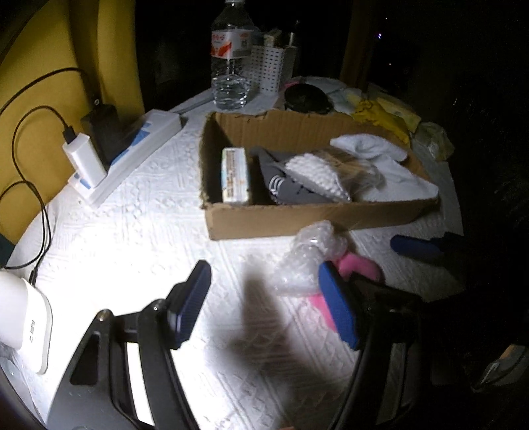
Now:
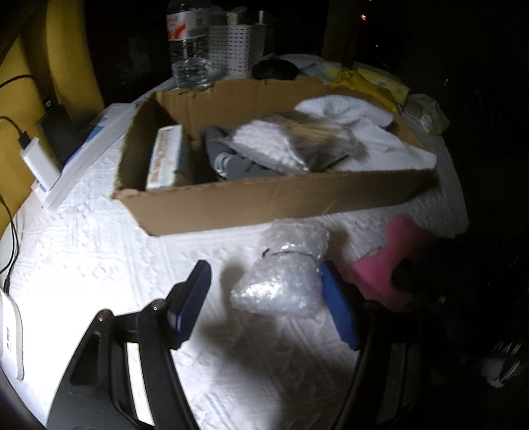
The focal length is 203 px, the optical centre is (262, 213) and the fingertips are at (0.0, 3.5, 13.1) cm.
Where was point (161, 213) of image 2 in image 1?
[240, 223]
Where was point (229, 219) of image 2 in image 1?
[282, 230]
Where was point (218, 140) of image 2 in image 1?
[273, 165]
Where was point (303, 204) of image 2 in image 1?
[339, 222]
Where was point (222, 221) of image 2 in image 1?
[276, 231]
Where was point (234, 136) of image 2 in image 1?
[287, 163]
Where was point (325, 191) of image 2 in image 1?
[356, 214]
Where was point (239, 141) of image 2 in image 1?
[292, 168]
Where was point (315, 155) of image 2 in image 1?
[350, 184]
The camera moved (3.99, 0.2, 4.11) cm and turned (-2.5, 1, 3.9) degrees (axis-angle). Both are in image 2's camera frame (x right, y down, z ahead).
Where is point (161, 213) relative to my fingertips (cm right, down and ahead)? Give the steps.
Match in image 1: (240, 223)
Lens distortion: too large to triangulate
Depth by eye ≈ 11.3 cm
Right of the camera ≈ -6.2 cm
Down from the camera ≈ 0.0 cm
From the fingertips = (right, down, depth) − fingertips = (-6.2, 0.0, 11.3) − (0.0, 3.5, 13.1) = (-6.2, -3.5, -1.8) cm
Is that point where the fingertips would close? no
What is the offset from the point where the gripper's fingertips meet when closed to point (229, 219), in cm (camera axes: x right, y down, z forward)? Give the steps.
Match in image 1: (282, 230)
Lens distortion: small
With the camera's turn undone = (282, 230) rotated by (2.5, -1, -3.9) degrees = (279, 220)
Parallax in x = 279 − 229 = 50 px
Pixels from centre = 279 − 262 = 17 px
Depth = (focal length × move right − pixels from centre × move ahead) / parallax = (203 × 3.99 − 17 × 4.11) / 50 = (809.97 − 69.87) / 50 = 740.1 / 50 = 14.8 cm
Right of the camera = (x − centre x) × depth / focal length = (229 − 262) × 14.8 / 203 = -2.4 cm
Down from the camera = (y − centre y) × depth / focal length = (219 − 213) × 14.8 / 203 = 0.4 cm
From the fingertips = (right, down, depth) − fingertips = (-2.4, 0.4, 14.8) − (0.0, 3.5, 13.1) = (-2.4, -3.1, 1.7) cm
Is that point where the fingertips would close? no
